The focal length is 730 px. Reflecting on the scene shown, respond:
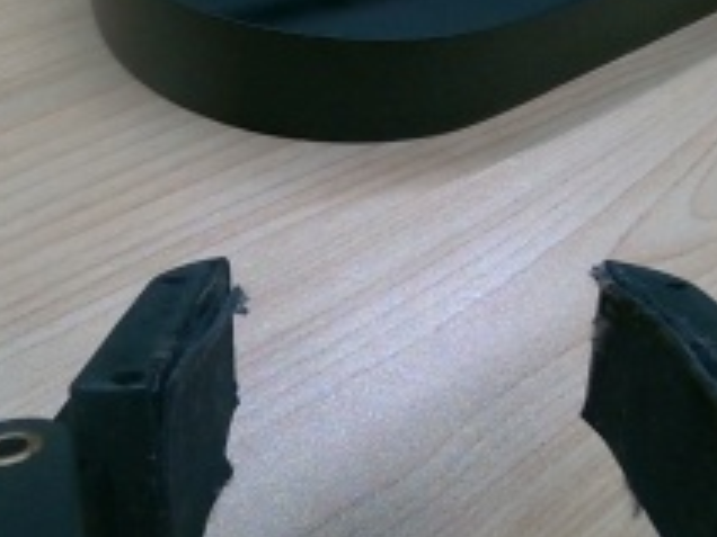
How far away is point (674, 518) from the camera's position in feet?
0.27

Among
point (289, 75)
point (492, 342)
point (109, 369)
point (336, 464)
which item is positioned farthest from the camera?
point (289, 75)

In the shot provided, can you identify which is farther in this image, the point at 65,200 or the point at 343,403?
the point at 65,200

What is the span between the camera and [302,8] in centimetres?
22.6

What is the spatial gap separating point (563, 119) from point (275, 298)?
0.330ft

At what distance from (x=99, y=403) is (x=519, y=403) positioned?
0.10 metres

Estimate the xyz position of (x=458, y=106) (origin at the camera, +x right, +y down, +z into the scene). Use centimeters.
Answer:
(2.6, -4.2, 19.0)

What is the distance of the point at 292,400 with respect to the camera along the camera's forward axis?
14.1 cm

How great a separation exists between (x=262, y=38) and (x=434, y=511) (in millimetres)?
110

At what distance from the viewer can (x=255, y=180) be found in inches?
7.02

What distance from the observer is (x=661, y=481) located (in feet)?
0.27

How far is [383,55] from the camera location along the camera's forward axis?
0.17 m

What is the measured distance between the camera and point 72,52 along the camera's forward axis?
0.20 m

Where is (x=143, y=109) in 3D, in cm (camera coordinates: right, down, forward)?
(-5.7, -4.2, 19.2)

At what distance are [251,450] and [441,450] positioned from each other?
0.04 m

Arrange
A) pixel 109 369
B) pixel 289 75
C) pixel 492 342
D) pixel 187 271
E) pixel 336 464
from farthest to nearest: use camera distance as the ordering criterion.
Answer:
pixel 289 75 > pixel 492 342 > pixel 336 464 > pixel 187 271 > pixel 109 369

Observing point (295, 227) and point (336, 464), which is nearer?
point (336, 464)

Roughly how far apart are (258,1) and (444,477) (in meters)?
0.16

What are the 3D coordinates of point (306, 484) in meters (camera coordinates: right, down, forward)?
(-0.009, 0.039, 0.130)

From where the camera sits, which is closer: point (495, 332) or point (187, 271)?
point (187, 271)

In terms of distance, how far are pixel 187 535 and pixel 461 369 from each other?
0.08 meters

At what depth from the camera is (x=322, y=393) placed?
14.2 centimetres

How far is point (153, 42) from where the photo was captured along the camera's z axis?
0.18 metres
